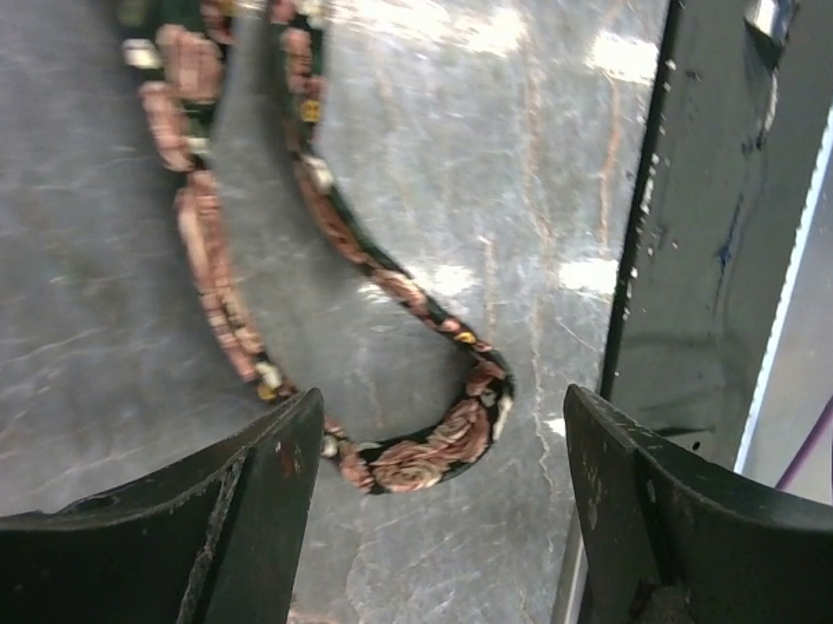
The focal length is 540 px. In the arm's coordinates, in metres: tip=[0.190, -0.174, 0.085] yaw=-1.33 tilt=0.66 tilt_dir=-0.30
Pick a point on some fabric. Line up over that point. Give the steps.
Fabric: pixel (180, 40)
Going straight down, the gripper lands at: (371, 319)
Error right in the picture ≈ -0.056 m
Error up in the picture ≈ 0.095 m
Picture right, in the arm's axes = (cos(yaw), sin(yaw)) = (cos(-1.33), sin(-1.33)) = (0.238, -0.971)
Picture up, in the arm's axes = (-sin(yaw), cos(yaw)) = (0.971, 0.238)
Move = error right * picture right + error up * picture up = -0.056 * (0.238, -0.971) + 0.095 * (0.971, 0.238) = (0.079, 0.077) m
New position = tip + move = (0.190, -0.174) + (0.079, 0.077) = (0.269, -0.097) m
Distance to move = sqrt(0.079^2 + 0.077^2) = 0.110 m
Lined up already (within 0.02 m)? 0.110 >= 0.02, so no
